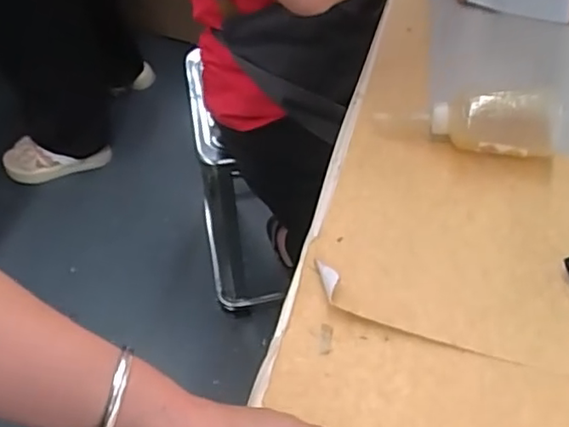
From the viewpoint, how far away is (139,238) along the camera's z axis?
5.157 ft

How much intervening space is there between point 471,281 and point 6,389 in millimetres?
352

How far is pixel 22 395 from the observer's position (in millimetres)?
340

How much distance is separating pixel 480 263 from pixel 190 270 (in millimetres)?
1014

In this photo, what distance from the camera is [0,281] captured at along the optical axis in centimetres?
34.9

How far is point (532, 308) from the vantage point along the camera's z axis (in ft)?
1.614

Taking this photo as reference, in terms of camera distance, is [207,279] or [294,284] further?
[207,279]

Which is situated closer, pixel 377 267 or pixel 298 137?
pixel 377 267

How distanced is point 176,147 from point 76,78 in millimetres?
367

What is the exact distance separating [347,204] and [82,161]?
119.5cm

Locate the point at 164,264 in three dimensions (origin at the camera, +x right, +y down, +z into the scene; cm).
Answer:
(-29.1, 12.3, 150.1)

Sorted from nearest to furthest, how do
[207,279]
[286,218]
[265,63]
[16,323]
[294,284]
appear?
[16,323] < [294,284] < [265,63] < [286,218] < [207,279]

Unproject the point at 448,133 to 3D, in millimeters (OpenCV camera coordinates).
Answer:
(156, -75, 571)

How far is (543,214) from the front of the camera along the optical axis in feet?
1.750

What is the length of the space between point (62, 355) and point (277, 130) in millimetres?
549

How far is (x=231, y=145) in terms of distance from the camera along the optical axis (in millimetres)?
940

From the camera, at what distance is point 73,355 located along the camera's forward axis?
346mm

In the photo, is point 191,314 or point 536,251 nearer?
point 536,251

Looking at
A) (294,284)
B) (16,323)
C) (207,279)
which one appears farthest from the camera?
(207,279)

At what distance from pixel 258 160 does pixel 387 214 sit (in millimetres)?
409

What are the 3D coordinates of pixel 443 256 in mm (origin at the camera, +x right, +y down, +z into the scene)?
(137, 37, 521)

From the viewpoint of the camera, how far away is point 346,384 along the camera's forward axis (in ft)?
1.522

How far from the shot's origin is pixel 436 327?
481 millimetres
